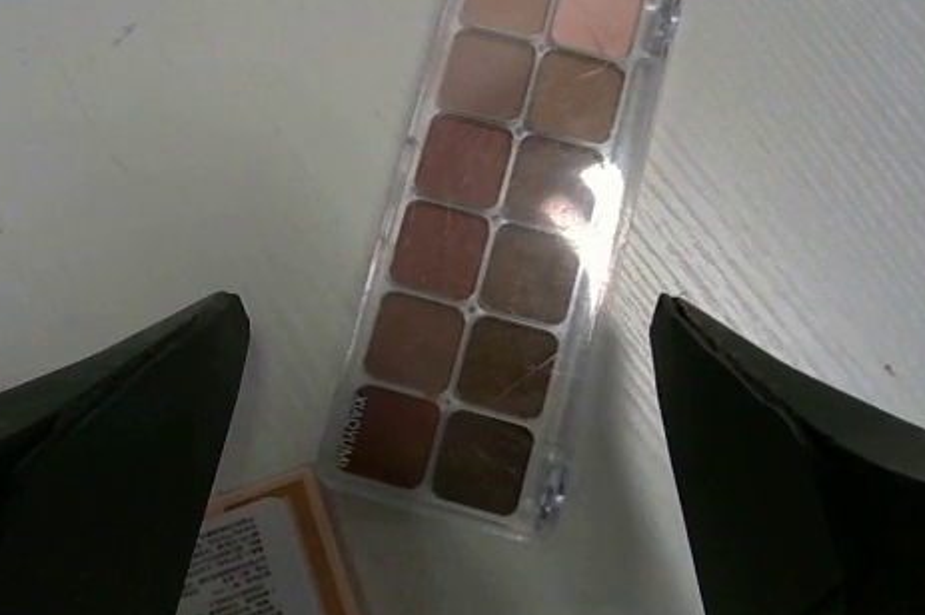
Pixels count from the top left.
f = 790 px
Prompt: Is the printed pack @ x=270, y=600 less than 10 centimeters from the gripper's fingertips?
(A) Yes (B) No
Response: (A) Yes

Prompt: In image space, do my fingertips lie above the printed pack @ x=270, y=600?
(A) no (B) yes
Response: (B) yes

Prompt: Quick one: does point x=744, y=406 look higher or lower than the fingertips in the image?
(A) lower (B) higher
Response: (A) lower

